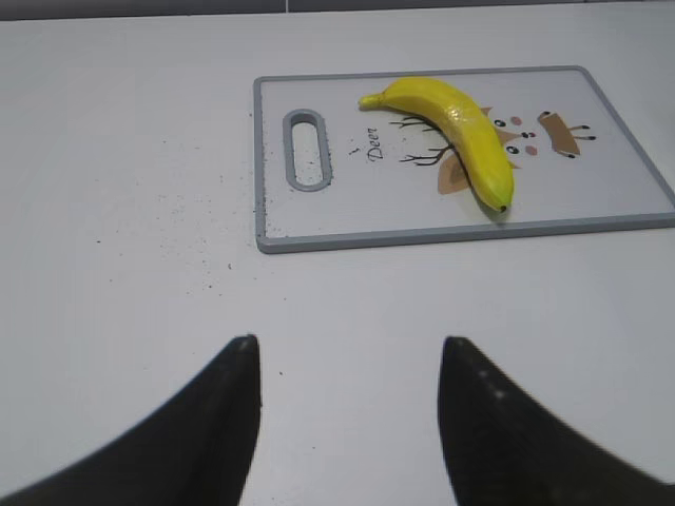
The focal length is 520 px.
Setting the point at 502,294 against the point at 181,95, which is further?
the point at 181,95

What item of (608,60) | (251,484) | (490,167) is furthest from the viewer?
(608,60)

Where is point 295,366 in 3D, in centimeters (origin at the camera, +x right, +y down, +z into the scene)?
(-2.9, 8.5, 34.2)

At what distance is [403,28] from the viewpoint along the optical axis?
604mm

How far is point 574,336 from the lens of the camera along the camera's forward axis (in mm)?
358

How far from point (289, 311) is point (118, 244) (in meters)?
0.148

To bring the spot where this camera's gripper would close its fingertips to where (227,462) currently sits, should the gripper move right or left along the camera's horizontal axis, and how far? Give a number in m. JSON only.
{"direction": "left", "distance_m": 0.022}

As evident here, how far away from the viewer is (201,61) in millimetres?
561

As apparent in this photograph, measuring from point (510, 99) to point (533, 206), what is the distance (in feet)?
0.462

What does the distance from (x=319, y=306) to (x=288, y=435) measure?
0.092 meters

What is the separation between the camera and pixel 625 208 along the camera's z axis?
426mm

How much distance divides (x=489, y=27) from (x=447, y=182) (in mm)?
270

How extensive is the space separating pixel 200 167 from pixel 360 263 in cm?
17.2

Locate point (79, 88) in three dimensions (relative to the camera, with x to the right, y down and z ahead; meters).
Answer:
(-0.264, -0.152, 0.529)

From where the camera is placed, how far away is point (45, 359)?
0.342m

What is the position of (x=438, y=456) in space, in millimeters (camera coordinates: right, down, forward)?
(58, 129, 307)

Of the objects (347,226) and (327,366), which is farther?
(347,226)

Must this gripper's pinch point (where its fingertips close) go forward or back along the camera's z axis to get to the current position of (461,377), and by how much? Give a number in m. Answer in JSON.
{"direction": "back", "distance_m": 0.020}

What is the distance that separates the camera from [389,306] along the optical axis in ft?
1.220

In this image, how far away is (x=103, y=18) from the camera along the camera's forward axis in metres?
0.619

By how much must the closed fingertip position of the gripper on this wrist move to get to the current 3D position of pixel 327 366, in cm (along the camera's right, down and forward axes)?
(-1.0, 5.2, 22.2)

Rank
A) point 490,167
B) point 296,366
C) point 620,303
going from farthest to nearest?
point 490,167, point 620,303, point 296,366

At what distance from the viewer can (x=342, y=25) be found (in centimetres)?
60.9

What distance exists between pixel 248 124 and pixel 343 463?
1.049 ft

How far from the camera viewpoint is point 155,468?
68mm

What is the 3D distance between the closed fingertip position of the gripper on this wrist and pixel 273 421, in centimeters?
21.9

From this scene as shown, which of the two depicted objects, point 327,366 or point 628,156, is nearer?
point 327,366
